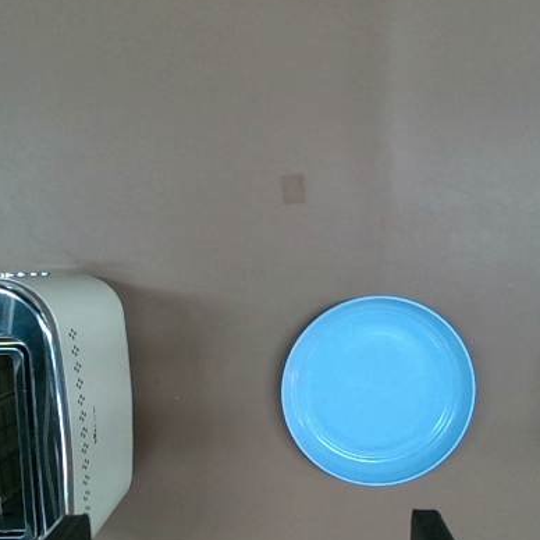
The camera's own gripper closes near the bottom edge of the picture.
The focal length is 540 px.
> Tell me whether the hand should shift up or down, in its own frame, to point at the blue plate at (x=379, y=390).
down
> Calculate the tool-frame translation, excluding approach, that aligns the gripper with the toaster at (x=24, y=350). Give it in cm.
18.1 centimeters left; 2.2 centimeters up
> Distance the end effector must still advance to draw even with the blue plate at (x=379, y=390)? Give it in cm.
39.9 centimeters
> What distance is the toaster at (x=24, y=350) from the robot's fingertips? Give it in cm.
28.9 centimeters
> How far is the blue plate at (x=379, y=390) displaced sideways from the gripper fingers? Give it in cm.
10.3 centimeters right
